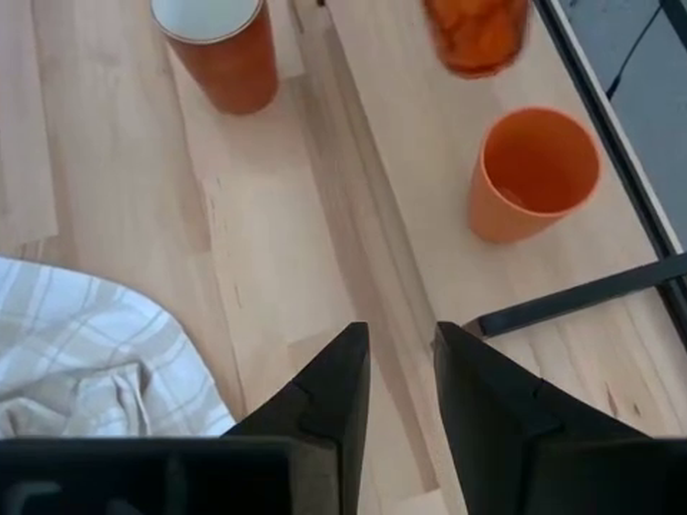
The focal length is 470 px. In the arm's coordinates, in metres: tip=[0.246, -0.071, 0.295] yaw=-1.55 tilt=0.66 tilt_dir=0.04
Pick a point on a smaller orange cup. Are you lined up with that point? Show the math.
Smaller orange cup: pixel (537, 165)
Spot straight below the gripper: (383, 388)
Offset right in the image ~ 0.117 m
Offset up in the image ~ 0.161 m
Image right, in the arm's axes = (cos(yaw), sin(yaw)) = (cos(-1.55), sin(-1.55)) = (0.021, -1.000)
Image up, in the arm's axes = (-sin(yaw), cos(yaw)) = (1.000, 0.021)
Move = offset right * image right + offset up * image up = 0.117 * (0.021, -1.000) + 0.161 * (1.000, 0.021) = (0.163, -0.114) m
Goal = tip + move = (0.246, -0.071) + (0.163, -0.114) = (0.409, -0.185) m
Distance to move = sqrt(0.163**2 + (-0.114)**2) = 0.199 m
Lined up (within 0.02 m)? 0.199 >= 0.02, so no
